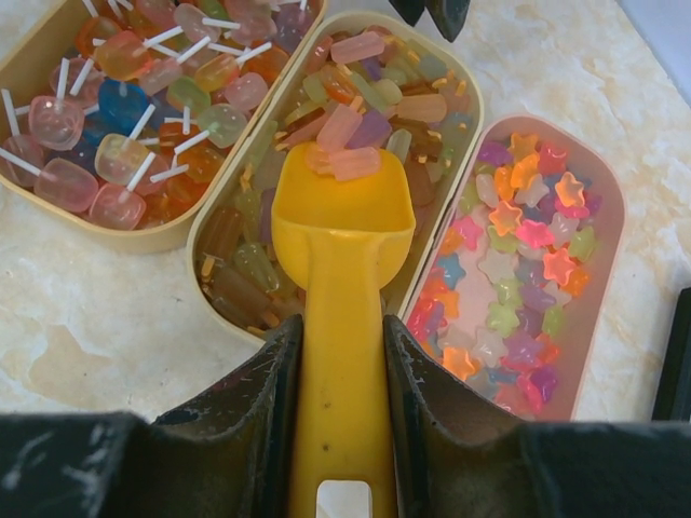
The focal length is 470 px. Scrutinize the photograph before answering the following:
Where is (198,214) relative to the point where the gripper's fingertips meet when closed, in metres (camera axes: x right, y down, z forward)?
(-0.065, -0.041, 0.058)

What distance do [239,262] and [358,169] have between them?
7.0 centimetres

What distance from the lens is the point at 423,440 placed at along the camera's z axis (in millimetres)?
68

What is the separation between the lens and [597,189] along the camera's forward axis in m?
0.272

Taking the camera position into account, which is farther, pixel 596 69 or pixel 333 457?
pixel 596 69

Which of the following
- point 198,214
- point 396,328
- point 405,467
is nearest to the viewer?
point 405,467

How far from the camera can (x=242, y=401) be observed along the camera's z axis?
0.083 meters

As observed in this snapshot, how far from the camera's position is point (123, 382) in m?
0.220

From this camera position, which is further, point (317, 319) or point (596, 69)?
point (596, 69)

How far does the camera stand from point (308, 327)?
0.132 meters

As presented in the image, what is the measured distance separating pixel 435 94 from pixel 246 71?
0.103m

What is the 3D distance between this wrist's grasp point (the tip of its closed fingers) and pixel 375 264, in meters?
0.023

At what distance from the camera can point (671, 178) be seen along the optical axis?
1.115 feet

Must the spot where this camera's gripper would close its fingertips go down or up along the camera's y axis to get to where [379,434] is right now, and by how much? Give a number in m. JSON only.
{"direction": "down", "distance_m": 0.019}

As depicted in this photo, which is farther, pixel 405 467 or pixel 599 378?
pixel 599 378

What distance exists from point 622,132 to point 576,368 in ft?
0.655

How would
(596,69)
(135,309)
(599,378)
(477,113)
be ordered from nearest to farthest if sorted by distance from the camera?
1. (135,309)
2. (477,113)
3. (599,378)
4. (596,69)

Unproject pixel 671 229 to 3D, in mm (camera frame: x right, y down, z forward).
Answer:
(235, -21, 328)

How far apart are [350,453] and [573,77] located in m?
0.339

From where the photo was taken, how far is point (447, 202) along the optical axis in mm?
237

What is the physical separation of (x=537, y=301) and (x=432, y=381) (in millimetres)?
197

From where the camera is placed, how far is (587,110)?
0.334m

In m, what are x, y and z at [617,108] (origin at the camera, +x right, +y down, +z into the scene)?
(0.204, -0.113, 0.342)

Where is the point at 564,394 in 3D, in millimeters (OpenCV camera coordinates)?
(113, 70, 237)

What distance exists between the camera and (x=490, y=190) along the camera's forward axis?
274 millimetres

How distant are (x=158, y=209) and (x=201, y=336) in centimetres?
6.5

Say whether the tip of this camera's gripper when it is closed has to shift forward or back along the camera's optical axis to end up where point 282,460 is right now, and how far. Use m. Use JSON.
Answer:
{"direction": "back", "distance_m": 0.061}
